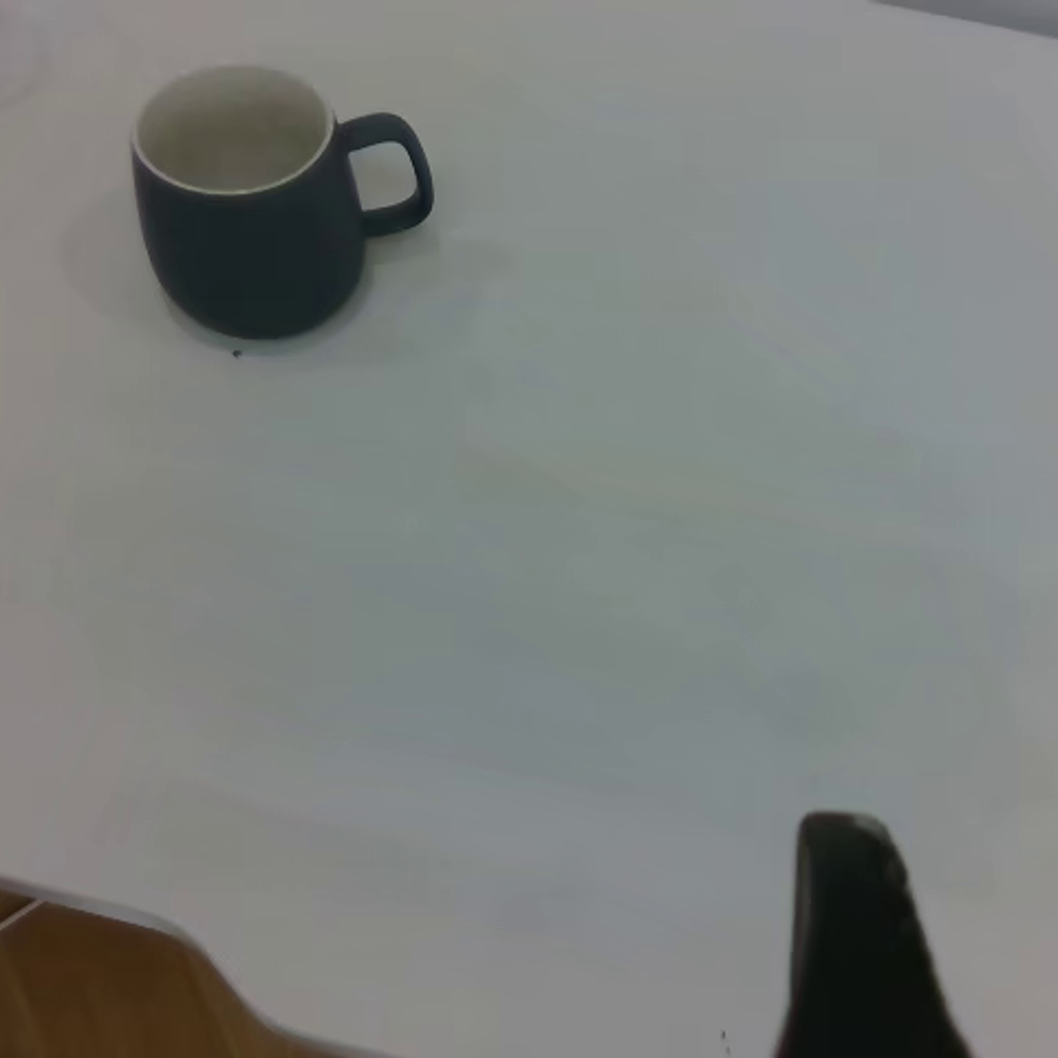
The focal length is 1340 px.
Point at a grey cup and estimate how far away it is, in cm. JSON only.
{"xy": [254, 210], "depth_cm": 53.0}
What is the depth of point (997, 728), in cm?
51.2
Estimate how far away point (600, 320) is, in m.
0.608
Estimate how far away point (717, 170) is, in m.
0.660
